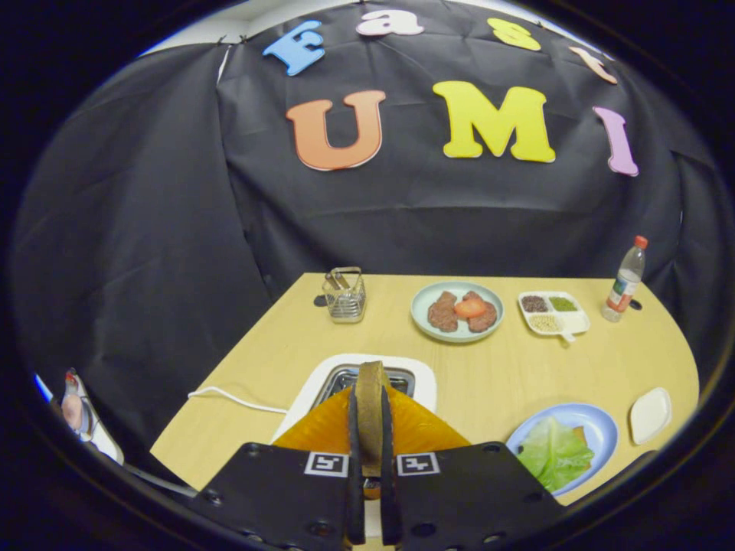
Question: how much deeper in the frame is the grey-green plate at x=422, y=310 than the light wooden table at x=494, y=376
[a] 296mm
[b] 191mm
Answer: b

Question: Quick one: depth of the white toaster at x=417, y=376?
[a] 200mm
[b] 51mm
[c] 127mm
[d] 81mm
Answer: a

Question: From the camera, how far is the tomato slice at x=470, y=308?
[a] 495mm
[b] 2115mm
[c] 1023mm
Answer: a

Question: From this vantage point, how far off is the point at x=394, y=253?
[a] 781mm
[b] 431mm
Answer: a

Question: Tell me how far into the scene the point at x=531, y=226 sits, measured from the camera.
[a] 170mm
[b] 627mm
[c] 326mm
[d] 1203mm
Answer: b

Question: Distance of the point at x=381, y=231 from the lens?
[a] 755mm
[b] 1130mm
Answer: a

